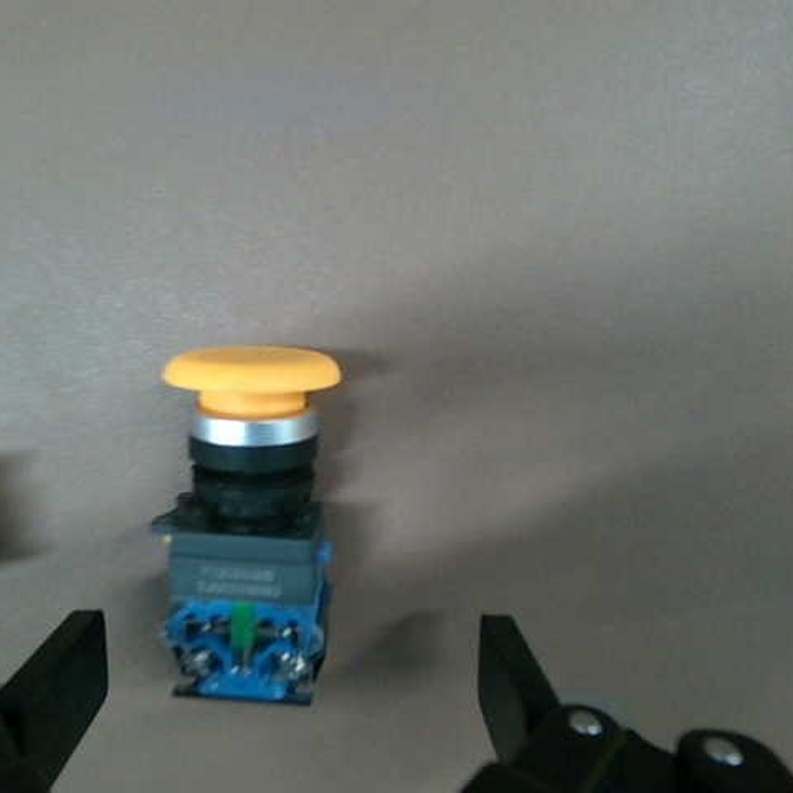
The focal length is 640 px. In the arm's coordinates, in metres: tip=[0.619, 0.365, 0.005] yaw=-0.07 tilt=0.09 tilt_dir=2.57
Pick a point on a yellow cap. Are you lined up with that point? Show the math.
Yellow cap: pixel (251, 372)
Going straight down, the gripper lands at: (299, 631)
Gap right in the picture ~ -0.006 m
Gap up in the picture ~ 0.067 m
Picture right, in the arm's axes = (cos(yaw), sin(yaw)) = (cos(-0.07), sin(-0.07)) = (0.998, -0.070)
Picture up, in the arm's axes = (-sin(yaw), cos(yaw)) = (0.070, 0.998)
Move = gap right * picture right + gap up * picture up = -0.006 * (0.998, -0.070) + 0.067 * (0.070, 0.998) = (-0.001, 0.067) m
Goal = tip + move = (0.619, 0.365) + (-0.001, 0.067) = (0.618, 0.432) m
Distance to move = sqrt((-0.001)**2 + 0.067**2) = 0.067 m
Lined up (within 0.02 m)? 0.067 >= 0.02, so no
